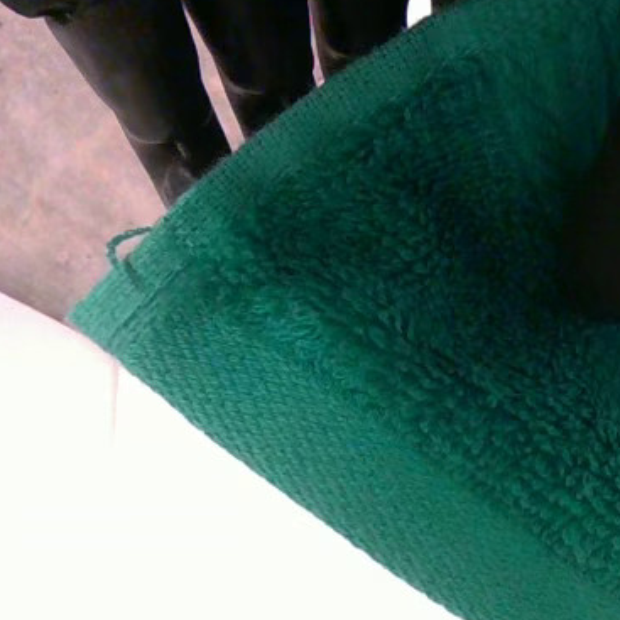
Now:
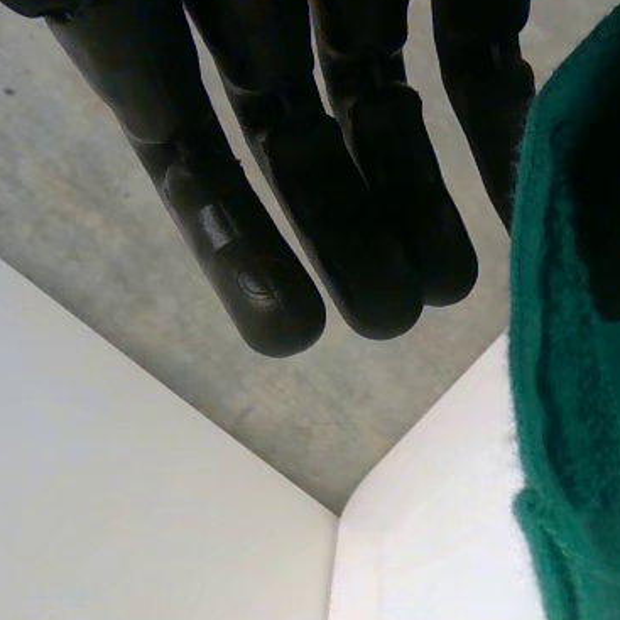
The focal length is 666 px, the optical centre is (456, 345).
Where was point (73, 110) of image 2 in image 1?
out of view
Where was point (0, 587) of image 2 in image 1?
out of view
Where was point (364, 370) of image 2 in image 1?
[121, 194]
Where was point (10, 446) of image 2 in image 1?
out of view
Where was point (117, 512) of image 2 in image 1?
out of view
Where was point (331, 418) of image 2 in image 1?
[93, 249]
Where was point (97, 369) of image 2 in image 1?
out of view
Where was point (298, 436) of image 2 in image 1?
[57, 273]
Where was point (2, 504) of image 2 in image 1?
out of view
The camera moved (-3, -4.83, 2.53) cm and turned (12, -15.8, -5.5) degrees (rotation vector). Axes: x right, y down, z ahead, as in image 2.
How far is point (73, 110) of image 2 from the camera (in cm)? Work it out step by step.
In image 1: out of view, so can't triangulate
Depth by eye ≈ 57.4 cm
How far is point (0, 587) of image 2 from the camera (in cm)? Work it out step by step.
In image 1: out of view, so can't triangulate
Depth by eye ≈ 35.2 cm
